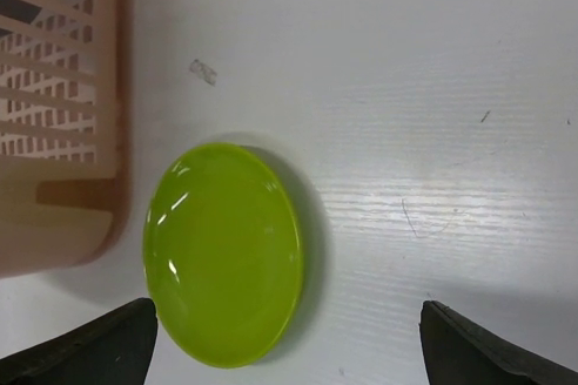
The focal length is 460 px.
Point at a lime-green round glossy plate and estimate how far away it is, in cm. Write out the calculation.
Location: (221, 242)
Opposite edges: (223, 143), (223, 366)
Apparent span = 366 - 143 = 223 px
Real span: about 14.7 cm
Depth = focal length * real span / apparent span = 460 * 14.7 / 223 = 30.3 cm
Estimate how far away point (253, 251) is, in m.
0.30
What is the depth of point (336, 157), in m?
0.27
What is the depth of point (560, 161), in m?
0.20
